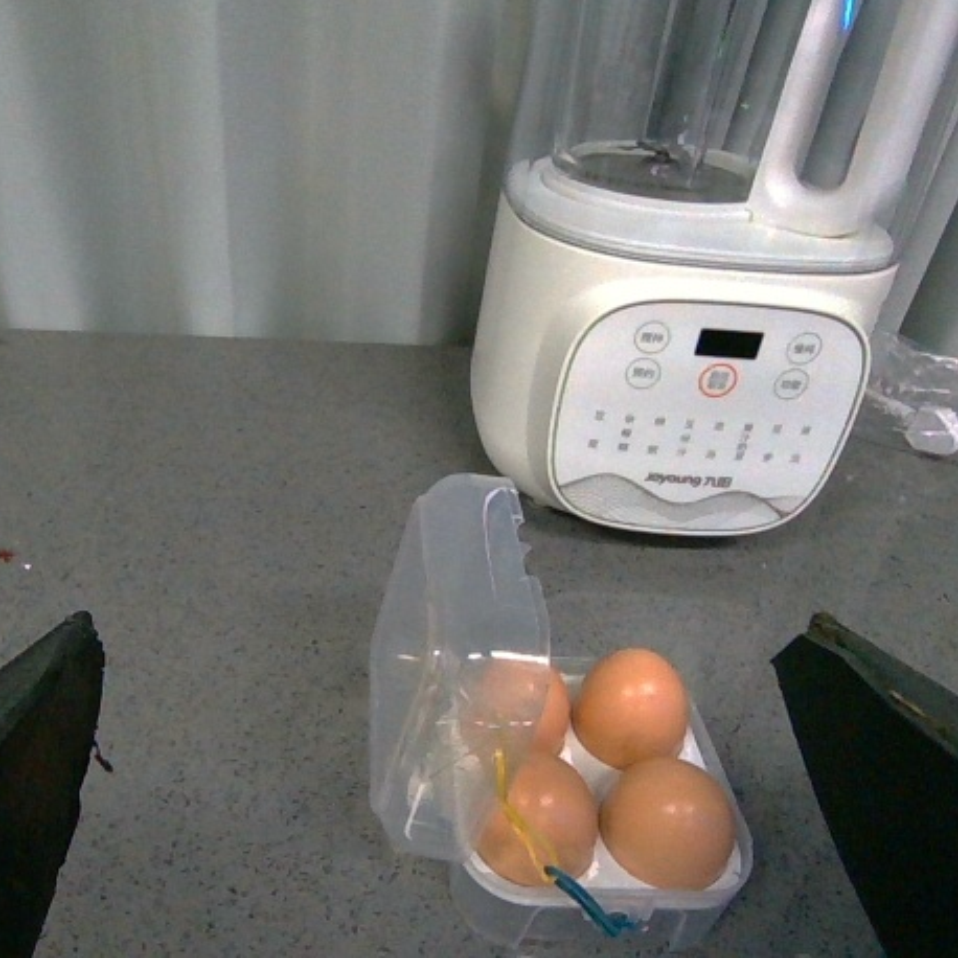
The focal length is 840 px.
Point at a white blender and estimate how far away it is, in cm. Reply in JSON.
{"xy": [724, 116], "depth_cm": 46.3}
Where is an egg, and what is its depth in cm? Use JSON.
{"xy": [668, 820], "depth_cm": 27.6}
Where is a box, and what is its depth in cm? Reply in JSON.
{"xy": [463, 607], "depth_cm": 23.1}
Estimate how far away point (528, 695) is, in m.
0.220
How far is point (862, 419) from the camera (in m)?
0.622
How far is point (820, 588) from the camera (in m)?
0.468
